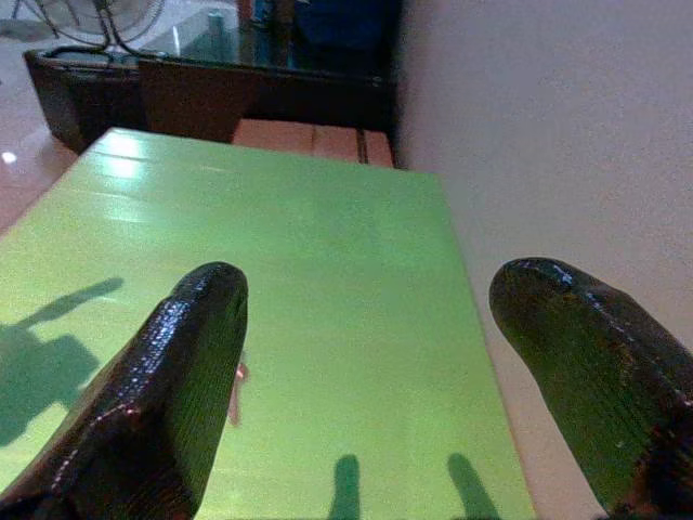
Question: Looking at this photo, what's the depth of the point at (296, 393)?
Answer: 30.6 centimetres.

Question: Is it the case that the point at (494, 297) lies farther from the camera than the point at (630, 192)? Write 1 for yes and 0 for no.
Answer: 0

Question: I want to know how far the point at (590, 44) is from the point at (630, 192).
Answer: Best guess: 10.6 centimetres.

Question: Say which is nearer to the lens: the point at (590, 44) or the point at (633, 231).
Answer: Looks like the point at (633, 231).

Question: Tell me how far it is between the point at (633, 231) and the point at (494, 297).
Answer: I get 14.9 centimetres.

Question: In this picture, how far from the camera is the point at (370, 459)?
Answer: 27.5 centimetres, roughly.

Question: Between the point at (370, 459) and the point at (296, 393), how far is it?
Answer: approx 6.7 centimetres

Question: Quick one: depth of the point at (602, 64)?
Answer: Somewhere near 24.5 centimetres.

